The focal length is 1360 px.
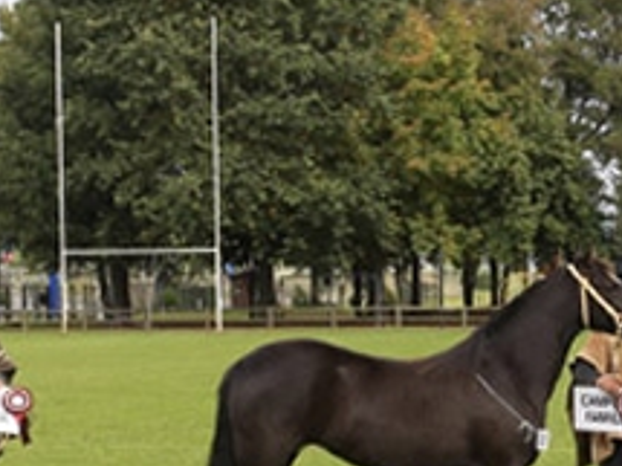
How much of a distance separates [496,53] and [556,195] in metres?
7.25

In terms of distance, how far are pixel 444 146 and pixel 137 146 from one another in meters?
11.5

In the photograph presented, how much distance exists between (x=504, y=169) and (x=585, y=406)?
45369 millimetres

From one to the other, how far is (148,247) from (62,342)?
396 inches

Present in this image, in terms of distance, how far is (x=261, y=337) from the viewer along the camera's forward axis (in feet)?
143

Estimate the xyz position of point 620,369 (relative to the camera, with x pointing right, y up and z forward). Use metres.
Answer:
(1.86, -0.81, 7.99)

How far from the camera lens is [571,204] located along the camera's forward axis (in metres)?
54.4

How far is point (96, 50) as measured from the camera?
50080mm

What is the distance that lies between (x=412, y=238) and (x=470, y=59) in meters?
7.33

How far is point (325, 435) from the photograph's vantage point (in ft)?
25.0

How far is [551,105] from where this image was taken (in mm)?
56746

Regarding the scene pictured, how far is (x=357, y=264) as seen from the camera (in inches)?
2214

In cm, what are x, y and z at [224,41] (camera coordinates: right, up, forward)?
(-296, 667, 4906)

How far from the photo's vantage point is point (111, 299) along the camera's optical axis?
54.1m

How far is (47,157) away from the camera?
171ft

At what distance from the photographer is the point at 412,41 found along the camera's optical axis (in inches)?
2087

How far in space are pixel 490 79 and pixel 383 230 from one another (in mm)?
9546

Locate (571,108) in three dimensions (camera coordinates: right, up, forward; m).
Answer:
(11.89, 5.66, 61.67)
